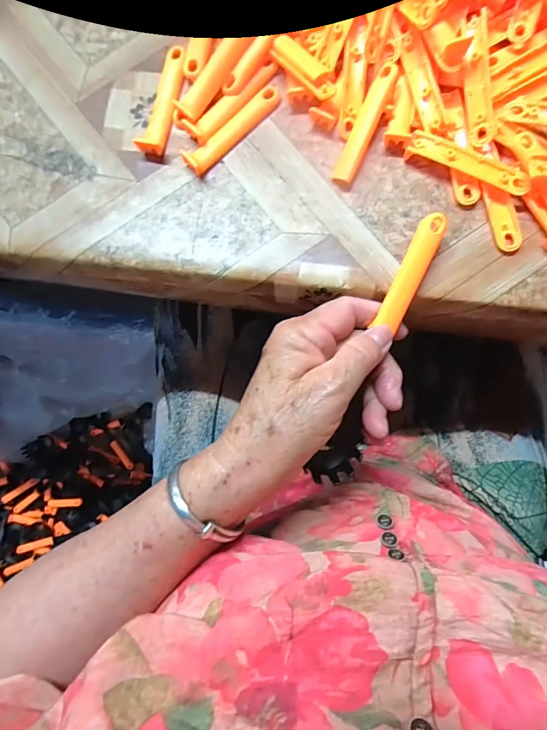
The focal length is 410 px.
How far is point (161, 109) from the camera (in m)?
0.262
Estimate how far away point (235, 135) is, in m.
0.258
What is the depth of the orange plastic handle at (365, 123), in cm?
25.8
